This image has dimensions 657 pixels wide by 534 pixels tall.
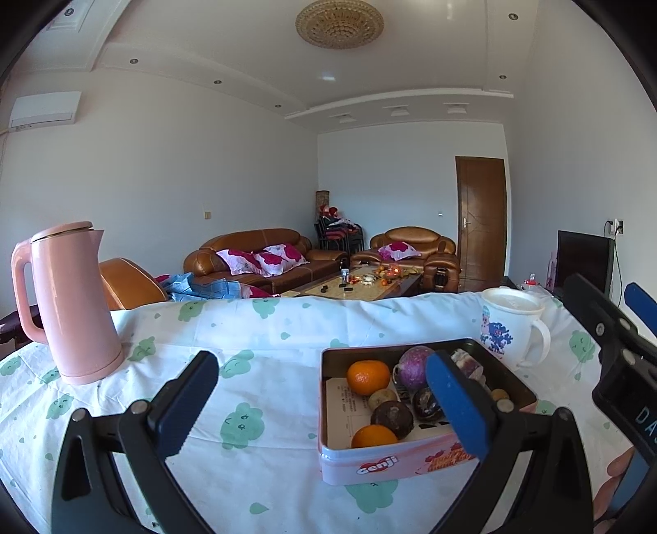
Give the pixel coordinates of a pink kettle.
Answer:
[67, 303]

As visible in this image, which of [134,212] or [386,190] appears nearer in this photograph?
[134,212]

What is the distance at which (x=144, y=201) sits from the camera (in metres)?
1.966

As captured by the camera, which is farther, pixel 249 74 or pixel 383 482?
pixel 249 74

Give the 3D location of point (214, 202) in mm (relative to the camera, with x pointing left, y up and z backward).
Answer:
(1291, 957, -2758)

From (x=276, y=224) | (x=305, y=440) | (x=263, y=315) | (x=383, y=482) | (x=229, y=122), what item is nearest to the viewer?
(x=383, y=482)

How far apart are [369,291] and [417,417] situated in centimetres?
157.4

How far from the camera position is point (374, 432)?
16.7 cm

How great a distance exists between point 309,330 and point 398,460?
0.245m

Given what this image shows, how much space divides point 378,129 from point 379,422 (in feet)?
15.862

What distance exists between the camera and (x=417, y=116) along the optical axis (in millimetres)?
3335

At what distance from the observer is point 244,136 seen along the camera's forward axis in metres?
2.975

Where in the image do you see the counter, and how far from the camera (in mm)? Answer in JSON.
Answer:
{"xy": [266, 472], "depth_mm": 157}

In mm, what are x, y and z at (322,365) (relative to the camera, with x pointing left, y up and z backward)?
(-1, -86, -245)

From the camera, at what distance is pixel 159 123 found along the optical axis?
1.888 m

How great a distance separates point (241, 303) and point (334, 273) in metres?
2.992

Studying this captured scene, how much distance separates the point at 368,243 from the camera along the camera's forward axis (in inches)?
175.04

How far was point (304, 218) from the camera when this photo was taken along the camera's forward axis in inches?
171.23

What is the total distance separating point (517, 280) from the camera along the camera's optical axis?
116.07 inches
